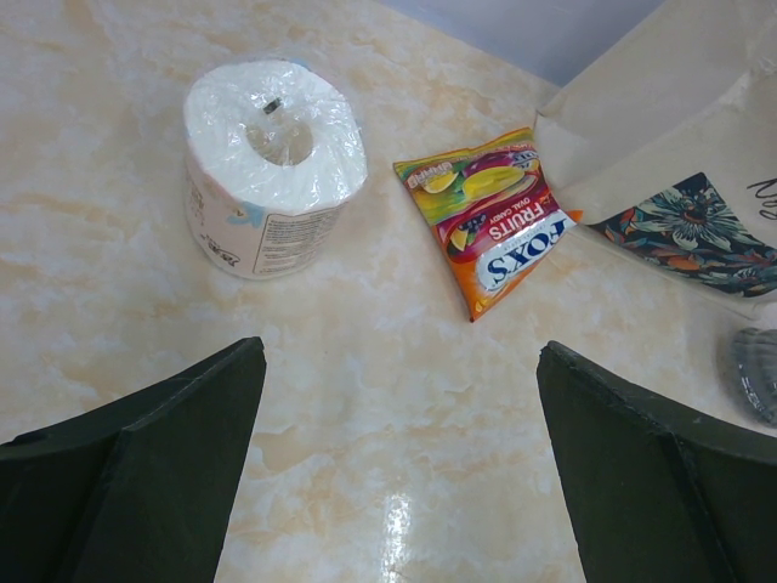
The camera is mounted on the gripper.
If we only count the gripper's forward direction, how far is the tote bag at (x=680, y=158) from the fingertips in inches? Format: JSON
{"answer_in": 9.4}

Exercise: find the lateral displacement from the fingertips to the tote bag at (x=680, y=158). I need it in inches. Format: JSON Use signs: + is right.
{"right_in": 8.7}

